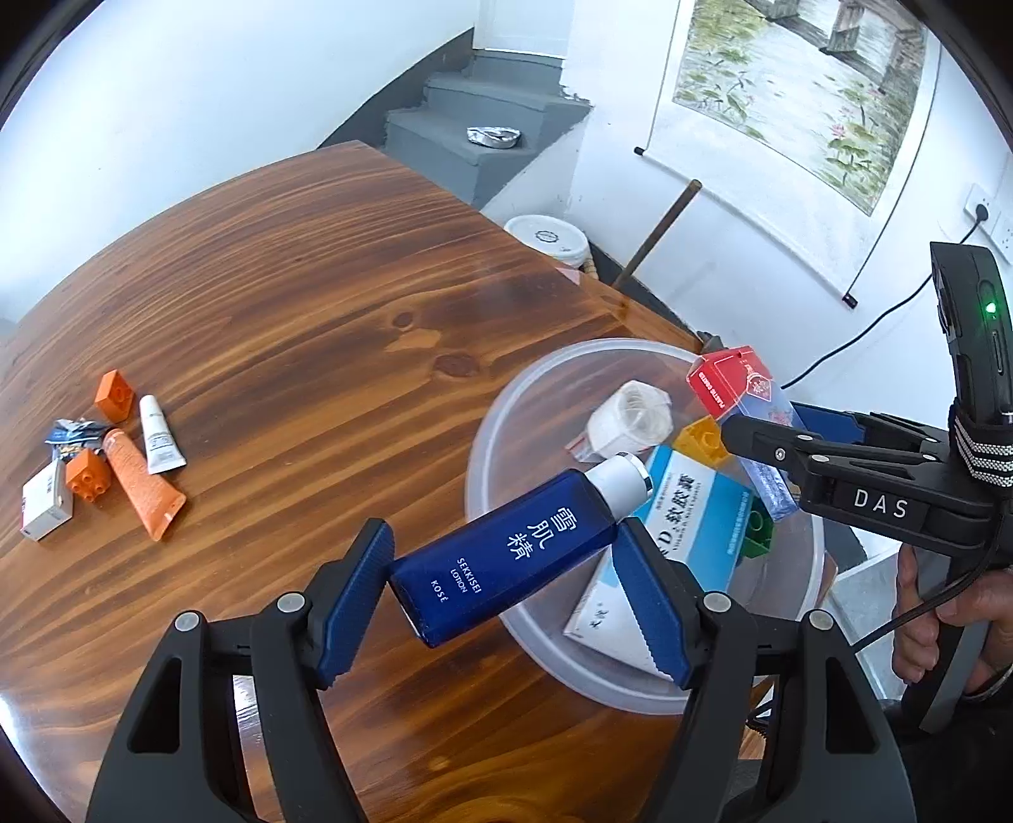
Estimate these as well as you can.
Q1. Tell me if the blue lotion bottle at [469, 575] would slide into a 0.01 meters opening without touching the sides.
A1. no

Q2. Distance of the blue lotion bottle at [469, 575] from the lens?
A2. 0.100 meters from the camera.

